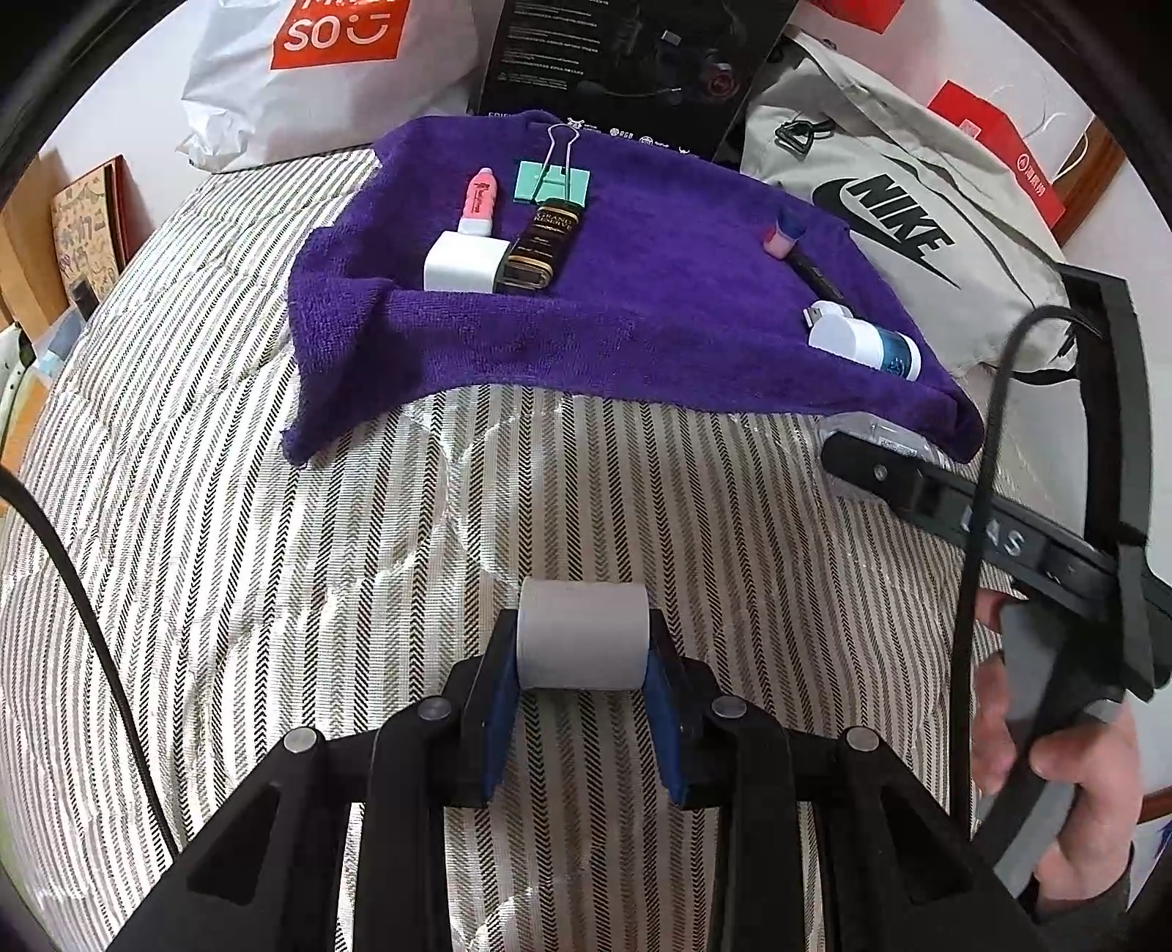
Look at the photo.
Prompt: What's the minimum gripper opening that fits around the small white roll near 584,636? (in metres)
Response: Close to 0.031 m.

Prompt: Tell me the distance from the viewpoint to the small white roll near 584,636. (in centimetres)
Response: About 10.3 cm.

